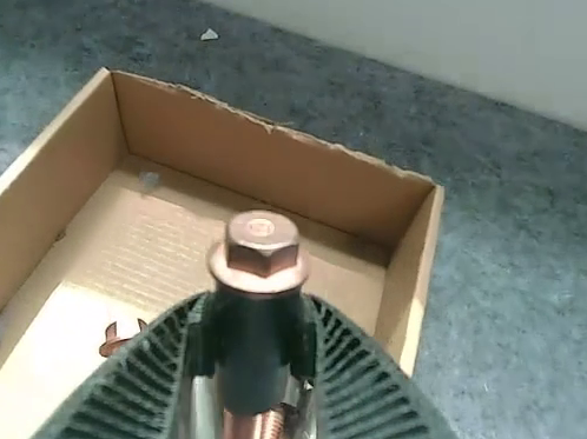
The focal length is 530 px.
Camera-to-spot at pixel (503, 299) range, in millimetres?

250mm

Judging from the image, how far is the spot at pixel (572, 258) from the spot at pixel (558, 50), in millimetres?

118mm

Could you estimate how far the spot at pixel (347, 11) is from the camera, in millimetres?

323mm

